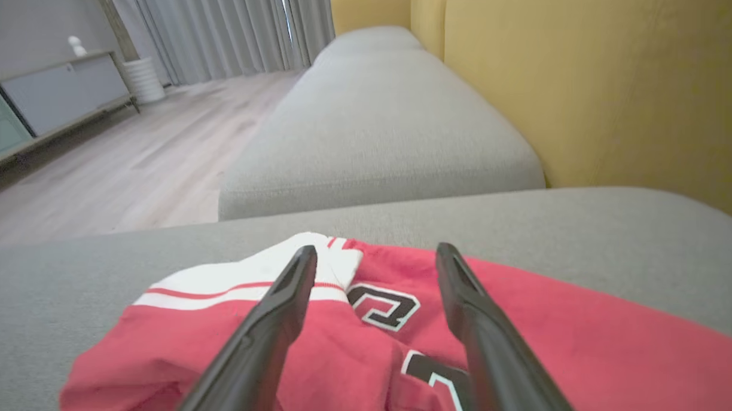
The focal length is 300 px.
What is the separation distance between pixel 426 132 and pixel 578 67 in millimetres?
231

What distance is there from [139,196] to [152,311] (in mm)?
1392

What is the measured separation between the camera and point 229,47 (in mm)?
3224

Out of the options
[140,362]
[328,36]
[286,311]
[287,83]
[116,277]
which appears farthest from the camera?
[328,36]

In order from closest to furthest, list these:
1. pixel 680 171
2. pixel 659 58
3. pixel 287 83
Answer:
pixel 659 58 → pixel 680 171 → pixel 287 83

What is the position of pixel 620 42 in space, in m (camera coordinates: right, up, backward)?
(0.307, 0.198, -0.352)

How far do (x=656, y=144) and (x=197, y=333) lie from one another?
540 mm

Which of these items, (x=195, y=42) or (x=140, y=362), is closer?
(x=140, y=362)

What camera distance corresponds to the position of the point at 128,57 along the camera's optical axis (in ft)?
8.562

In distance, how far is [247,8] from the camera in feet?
9.957

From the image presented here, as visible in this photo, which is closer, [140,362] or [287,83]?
[140,362]

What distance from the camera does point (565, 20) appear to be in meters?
0.442

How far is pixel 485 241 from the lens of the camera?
257 mm

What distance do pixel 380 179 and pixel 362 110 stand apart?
230 mm

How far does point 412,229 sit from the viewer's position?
28.5 cm

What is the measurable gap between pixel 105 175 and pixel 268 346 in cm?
196.3

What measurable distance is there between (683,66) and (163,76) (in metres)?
4.133

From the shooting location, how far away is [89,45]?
2.456m

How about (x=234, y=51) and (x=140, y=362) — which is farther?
(x=234, y=51)

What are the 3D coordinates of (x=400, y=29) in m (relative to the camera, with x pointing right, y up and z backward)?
(0.231, 1.153, -2.015)

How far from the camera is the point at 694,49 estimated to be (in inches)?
12.28

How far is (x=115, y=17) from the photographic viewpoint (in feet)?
8.137

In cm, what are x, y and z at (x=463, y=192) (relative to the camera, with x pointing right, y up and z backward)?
(15.2, 2.0, -46.2)
